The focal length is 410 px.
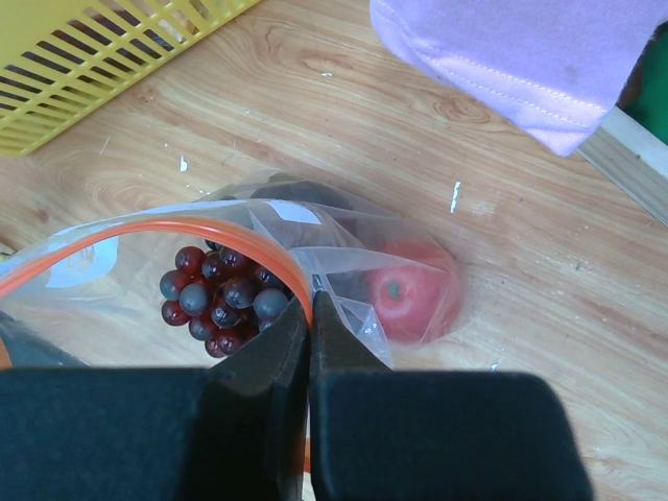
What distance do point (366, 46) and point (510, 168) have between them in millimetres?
162

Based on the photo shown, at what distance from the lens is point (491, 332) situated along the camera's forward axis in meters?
0.324

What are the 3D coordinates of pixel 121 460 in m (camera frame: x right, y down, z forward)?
(-0.015, 0.015, 0.029)

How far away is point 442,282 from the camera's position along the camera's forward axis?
313 mm

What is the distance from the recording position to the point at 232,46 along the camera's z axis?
1.249 ft

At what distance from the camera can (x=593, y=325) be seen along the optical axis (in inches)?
12.12

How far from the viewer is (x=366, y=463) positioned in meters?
0.029

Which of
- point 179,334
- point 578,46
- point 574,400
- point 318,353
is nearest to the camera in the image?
point 318,353

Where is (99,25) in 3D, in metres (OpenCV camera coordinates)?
(-0.175, -0.168, 0.303)

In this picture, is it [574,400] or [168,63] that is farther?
[168,63]

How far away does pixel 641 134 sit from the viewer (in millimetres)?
257

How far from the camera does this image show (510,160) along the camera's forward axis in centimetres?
32.4

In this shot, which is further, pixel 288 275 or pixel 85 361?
pixel 85 361

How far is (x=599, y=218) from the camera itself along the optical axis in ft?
1.013

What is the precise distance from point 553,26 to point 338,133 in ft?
0.850

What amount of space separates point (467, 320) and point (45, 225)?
431 millimetres

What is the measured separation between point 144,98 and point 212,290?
0.836 ft
